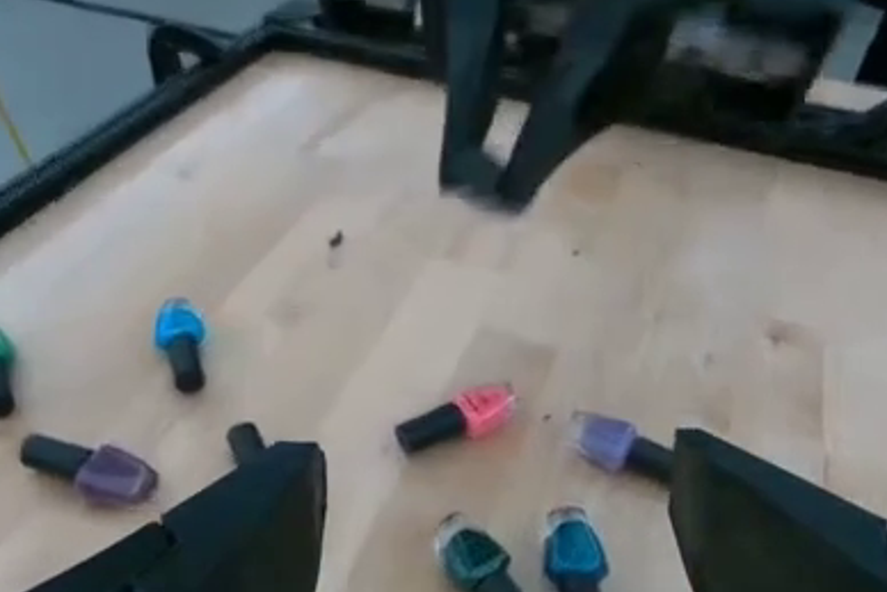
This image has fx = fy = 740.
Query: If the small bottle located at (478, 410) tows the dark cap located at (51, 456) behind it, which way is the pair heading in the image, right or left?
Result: right
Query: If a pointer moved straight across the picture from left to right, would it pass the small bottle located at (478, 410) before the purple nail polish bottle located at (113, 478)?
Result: no
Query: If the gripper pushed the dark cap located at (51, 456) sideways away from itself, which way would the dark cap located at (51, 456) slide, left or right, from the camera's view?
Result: left
